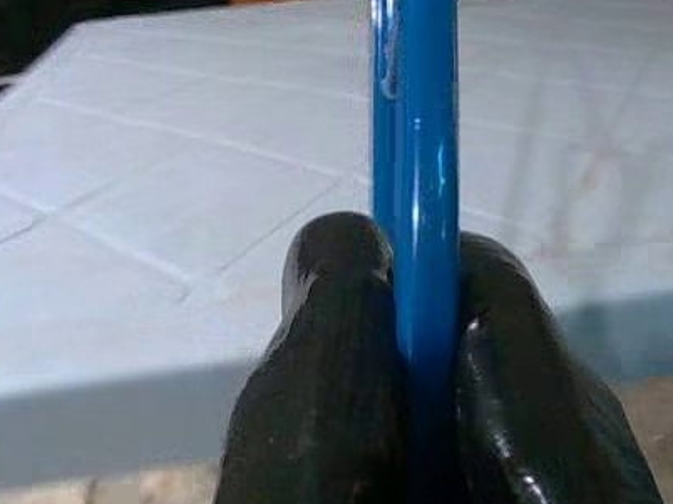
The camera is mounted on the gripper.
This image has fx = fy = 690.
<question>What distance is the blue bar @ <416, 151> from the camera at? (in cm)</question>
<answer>around 7.0 cm</answer>
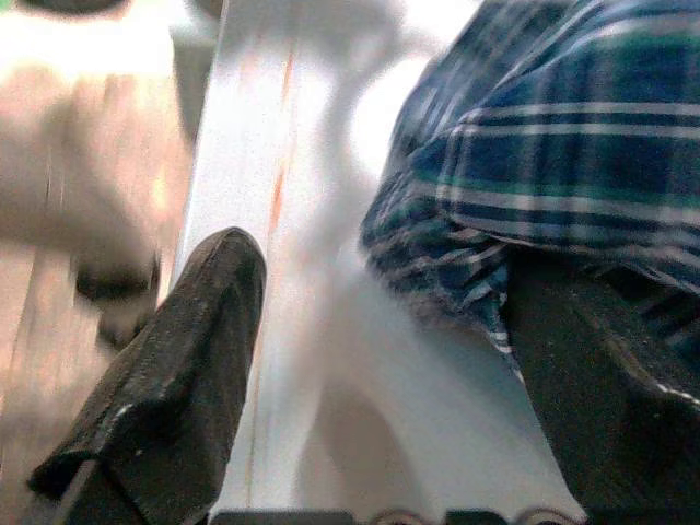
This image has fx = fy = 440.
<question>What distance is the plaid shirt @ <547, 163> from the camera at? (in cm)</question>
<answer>around 7.2 cm</answer>
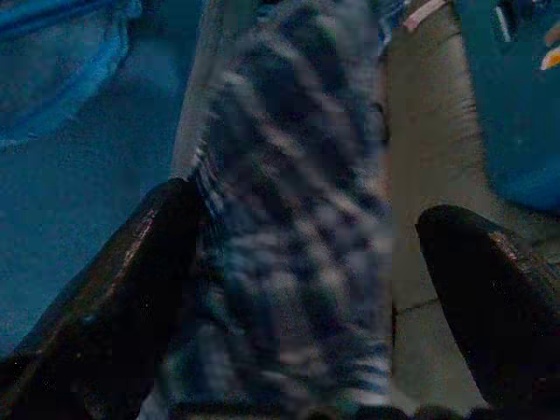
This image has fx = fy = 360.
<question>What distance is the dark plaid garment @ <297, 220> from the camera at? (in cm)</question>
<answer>around 8.3 cm</answer>
